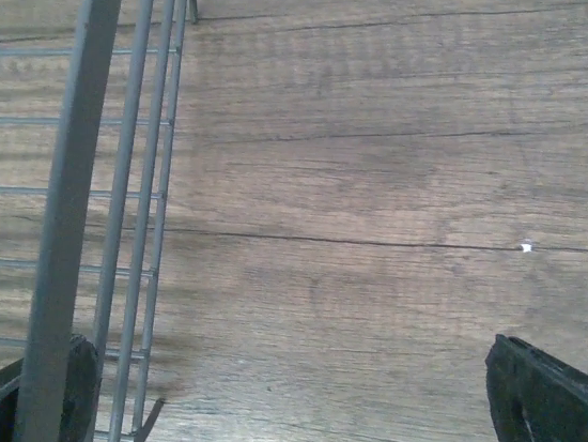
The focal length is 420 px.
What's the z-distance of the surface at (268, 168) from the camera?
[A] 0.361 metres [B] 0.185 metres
[B] 0.185 metres
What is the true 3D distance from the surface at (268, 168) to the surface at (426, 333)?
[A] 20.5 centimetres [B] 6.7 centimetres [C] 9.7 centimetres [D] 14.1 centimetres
[C] 9.7 centimetres
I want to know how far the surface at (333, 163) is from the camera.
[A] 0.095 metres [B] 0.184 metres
[B] 0.184 metres
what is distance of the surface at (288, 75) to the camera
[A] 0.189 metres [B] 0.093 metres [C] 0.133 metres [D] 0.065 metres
[A] 0.189 metres
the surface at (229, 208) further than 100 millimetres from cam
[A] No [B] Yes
[B] Yes
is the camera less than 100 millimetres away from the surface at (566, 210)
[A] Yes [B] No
[B] No
